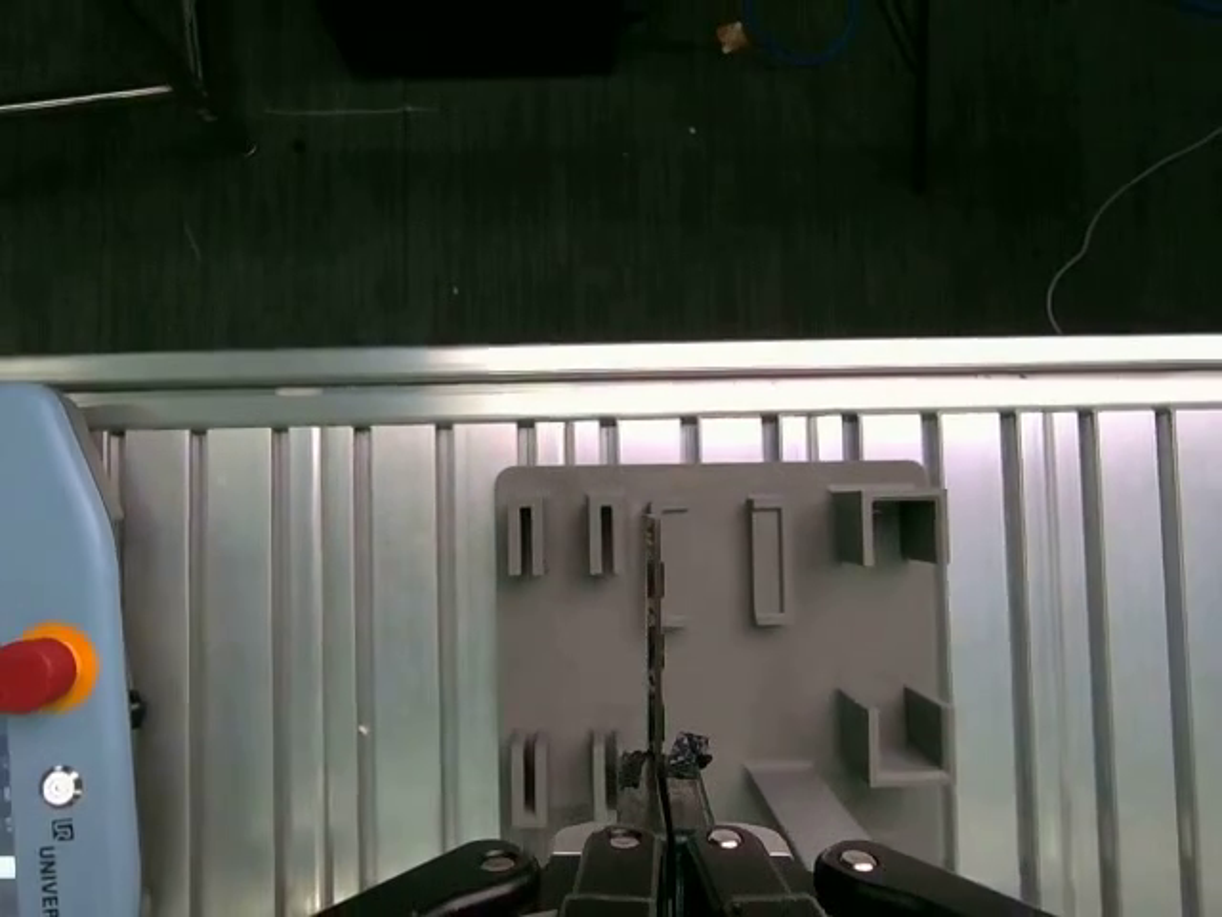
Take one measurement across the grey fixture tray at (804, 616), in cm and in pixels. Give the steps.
True size ≈ 20.8 cm
Opposite edges: (498, 665), (938, 661)
Size in pixels = sqrt((938 - 498)^2 + (665 - 661)^2) = 440 px
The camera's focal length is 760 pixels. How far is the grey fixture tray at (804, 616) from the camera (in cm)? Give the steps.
Depth = focal length * true size / size in pixels = 760 * 20.8 / 440 = 35.9 cm
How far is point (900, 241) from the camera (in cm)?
119.6
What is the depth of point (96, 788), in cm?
31.2
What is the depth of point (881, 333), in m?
1.189
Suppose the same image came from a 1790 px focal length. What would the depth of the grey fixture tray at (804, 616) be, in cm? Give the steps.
Depth = focal length * true size / size in pixels = 1790 * 20.8 / 440 = 84.6 cm
